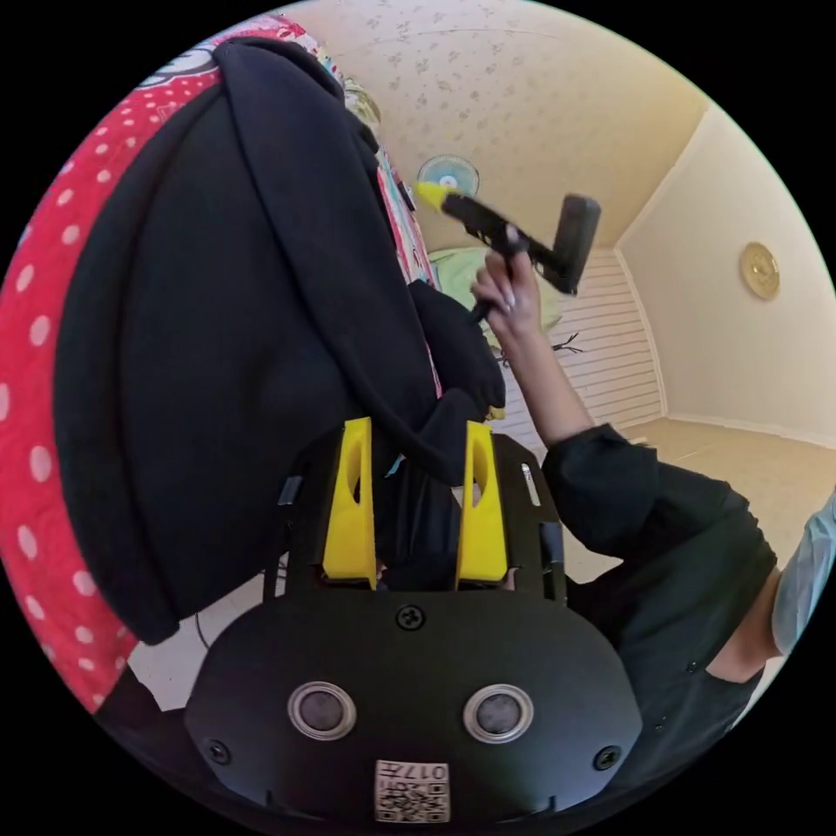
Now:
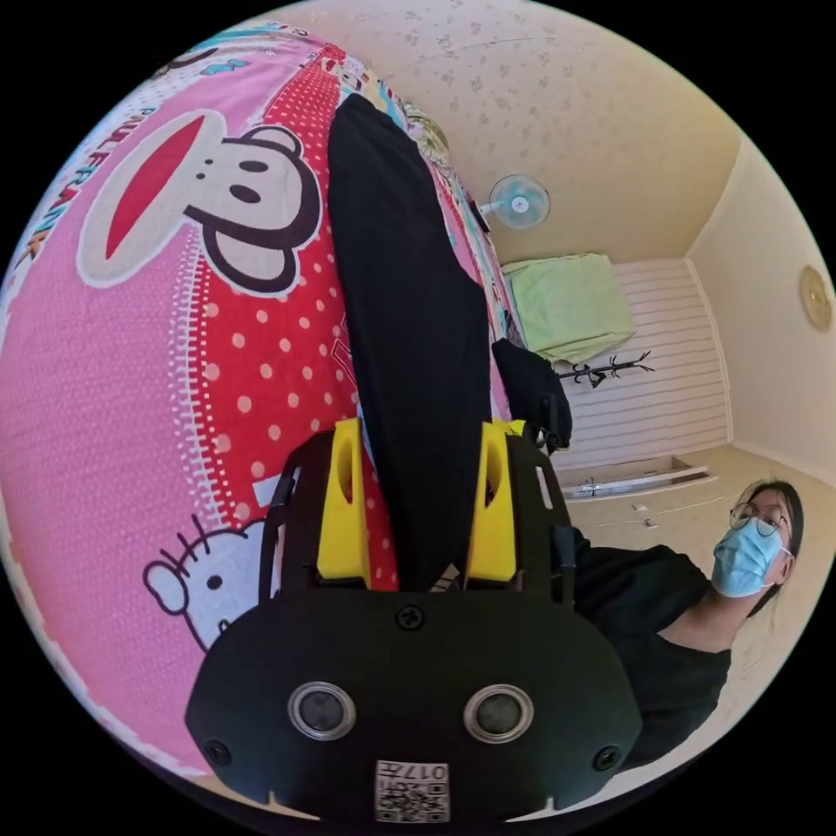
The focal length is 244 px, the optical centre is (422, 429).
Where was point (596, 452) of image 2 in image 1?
[529, 435]
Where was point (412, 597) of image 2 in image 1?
on the gripper
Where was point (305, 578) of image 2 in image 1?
on the gripper
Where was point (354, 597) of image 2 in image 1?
on the gripper
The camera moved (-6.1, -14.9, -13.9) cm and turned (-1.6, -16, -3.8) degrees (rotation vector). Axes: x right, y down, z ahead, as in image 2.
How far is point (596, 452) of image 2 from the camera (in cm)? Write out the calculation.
In image 1: (529, 435)
Lens distortion: too large to triangulate
Depth ≈ 231.5 cm
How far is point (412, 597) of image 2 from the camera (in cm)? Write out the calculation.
In image 1: it moves with the camera, so can't triangulate
Depth ≈ 5.0 cm
